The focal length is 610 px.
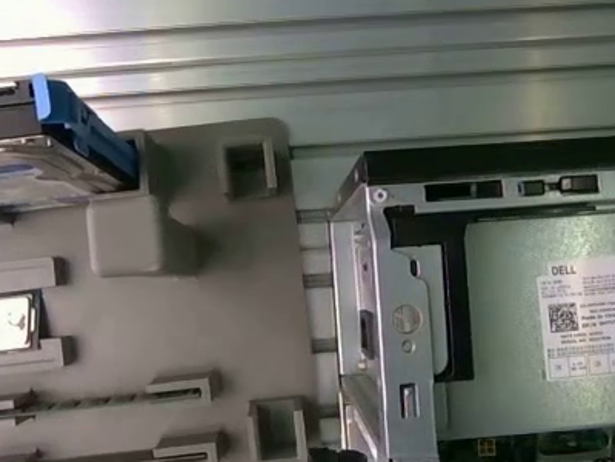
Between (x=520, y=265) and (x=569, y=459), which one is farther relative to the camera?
(x=569, y=459)

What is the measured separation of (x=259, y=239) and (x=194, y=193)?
0.048 meters

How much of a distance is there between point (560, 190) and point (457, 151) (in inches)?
1.49

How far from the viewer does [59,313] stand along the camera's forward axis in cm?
35.8

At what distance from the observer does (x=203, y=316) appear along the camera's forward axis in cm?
36.2

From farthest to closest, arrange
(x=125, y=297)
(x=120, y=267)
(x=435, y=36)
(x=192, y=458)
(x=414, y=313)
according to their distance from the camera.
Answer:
(x=435, y=36), (x=125, y=297), (x=192, y=458), (x=120, y=267), (x=414, y=313)

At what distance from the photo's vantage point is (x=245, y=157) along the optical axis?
347 mm

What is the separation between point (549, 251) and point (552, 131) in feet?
0.629

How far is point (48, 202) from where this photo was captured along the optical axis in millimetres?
337

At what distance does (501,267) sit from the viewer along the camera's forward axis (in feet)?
0.711

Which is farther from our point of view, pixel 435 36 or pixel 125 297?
pixel 435 36

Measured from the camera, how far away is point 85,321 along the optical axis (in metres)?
0.359

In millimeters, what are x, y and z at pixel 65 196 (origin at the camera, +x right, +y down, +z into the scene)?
(-132, -19, 328)

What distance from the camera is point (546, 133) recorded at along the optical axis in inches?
15.09

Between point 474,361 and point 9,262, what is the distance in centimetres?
26.9

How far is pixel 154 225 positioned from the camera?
0.227 m

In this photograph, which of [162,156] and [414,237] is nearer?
[414,237]

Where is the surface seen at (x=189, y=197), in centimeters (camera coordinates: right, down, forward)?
(-7.1, -2.0, 36.5)

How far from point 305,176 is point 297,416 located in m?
0.143

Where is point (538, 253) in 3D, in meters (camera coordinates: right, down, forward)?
(0.082, 0.008, 0.218)

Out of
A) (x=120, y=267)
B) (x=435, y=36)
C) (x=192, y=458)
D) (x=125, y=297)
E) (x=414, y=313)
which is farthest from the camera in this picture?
(x=435, y=36)

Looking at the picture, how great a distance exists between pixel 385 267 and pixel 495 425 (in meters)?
0.071

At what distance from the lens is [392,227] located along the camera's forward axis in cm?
20.5
